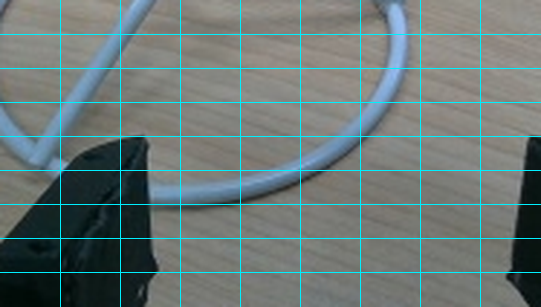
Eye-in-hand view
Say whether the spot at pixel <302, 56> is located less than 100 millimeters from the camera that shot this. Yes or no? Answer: No
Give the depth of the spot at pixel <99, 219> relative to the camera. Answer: 77 millimeters
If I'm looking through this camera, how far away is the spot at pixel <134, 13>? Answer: 169 millimeters
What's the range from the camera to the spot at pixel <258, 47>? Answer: 194 millimeters
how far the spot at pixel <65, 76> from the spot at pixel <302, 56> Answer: 71 millimeters
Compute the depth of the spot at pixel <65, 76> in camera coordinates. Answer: 187 millimeters
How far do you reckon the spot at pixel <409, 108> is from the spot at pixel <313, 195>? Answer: 41 millimeters
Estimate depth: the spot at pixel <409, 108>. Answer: 179 millimeters
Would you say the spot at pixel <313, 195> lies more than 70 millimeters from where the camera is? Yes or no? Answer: Yes
